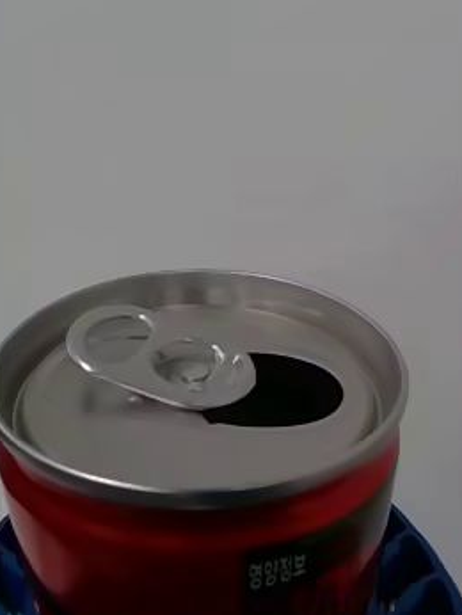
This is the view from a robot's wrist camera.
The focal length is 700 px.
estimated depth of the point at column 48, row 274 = 41.2cm
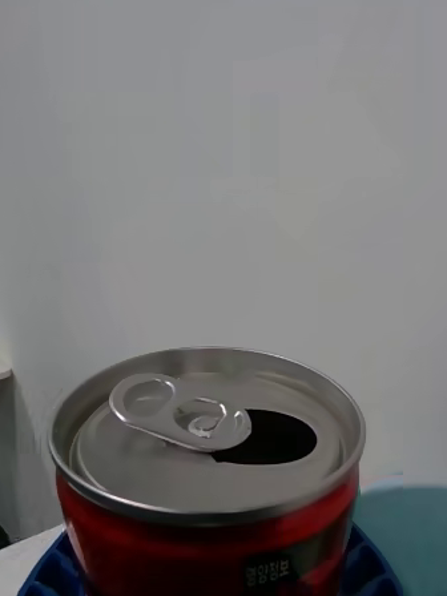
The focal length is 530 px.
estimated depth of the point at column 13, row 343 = 141.2cm
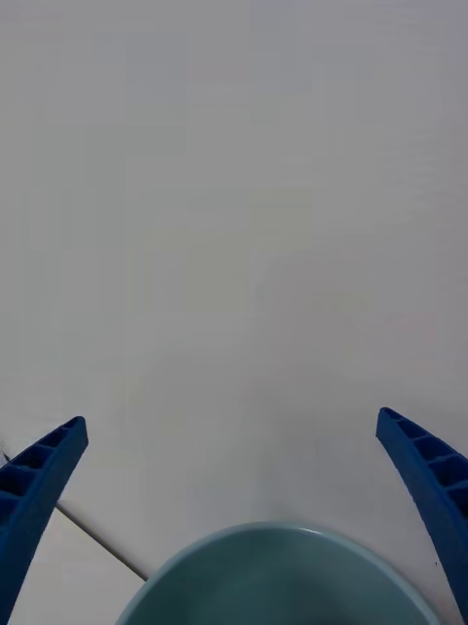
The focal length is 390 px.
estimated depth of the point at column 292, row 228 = 18.0cm
